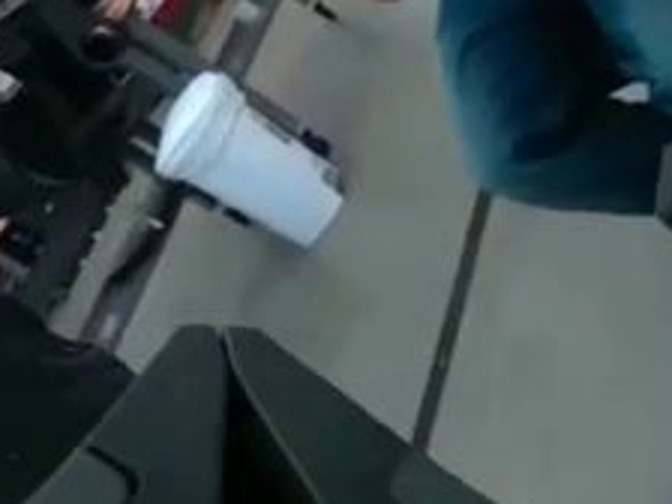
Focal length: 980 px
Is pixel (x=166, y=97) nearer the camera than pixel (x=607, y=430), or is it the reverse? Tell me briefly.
Pixel (x=607, y=430), by the look of it.
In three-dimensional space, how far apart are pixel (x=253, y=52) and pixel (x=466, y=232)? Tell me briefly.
1.79 m or so.
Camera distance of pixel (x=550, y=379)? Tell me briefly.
Pixel (x=550, y=379) sits about 2.11 m away.
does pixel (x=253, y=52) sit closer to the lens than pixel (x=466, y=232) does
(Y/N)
N
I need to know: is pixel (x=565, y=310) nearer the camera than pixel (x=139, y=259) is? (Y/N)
Y
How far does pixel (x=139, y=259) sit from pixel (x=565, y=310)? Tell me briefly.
About 1.84 m.
